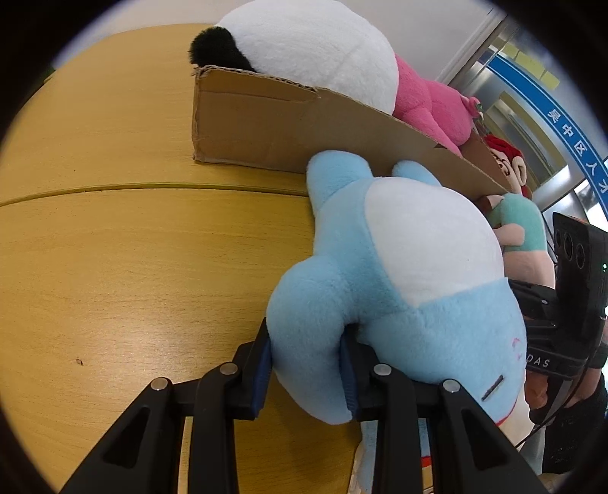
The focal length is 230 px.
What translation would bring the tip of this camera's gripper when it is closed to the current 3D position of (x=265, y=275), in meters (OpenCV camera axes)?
(-0.024, -0.026, 0.015)

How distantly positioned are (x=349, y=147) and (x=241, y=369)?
6.24 inches

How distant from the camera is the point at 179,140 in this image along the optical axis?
0.544 feet

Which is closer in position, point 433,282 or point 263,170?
point 433,282

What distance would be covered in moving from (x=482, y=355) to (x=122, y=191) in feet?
0.767

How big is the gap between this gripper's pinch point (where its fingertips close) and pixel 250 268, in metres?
0.047

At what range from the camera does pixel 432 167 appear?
182 mm

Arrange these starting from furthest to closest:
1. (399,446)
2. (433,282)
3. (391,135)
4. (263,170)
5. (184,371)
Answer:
(263,170) → (391,135) → (184,371) → (433,282) → (399,446)

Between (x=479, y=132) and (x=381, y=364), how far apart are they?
1071mm

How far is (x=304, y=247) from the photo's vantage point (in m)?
0.164

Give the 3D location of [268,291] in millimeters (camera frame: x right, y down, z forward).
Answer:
(-22, 18, 142)

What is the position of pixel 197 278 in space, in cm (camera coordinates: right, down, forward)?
(-6.4, 1.0, 12.9)

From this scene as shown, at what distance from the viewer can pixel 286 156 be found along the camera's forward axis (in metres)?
0.166

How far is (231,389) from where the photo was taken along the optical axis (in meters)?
0.067

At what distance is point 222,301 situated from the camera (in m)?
0.130

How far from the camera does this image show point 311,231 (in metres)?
0.172

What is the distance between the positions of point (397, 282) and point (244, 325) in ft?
0.291

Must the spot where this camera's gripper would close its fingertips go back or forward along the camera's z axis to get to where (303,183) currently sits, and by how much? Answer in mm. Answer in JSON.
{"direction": "forward", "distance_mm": 58}

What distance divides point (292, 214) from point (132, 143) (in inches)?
6.44

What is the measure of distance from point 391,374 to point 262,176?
0.539ft

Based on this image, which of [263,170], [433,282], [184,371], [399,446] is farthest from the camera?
[263,170]

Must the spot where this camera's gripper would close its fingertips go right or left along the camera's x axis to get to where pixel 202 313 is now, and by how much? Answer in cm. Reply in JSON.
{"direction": "left", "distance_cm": 5.8}

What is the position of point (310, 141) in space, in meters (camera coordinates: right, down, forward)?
(0.005, -0.085, 0.149)

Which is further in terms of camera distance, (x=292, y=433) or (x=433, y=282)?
(x=292, y=433)

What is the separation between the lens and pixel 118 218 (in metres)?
0.123

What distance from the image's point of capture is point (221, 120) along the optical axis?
11.9 centimetres

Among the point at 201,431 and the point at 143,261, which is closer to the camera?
the point at 201,431
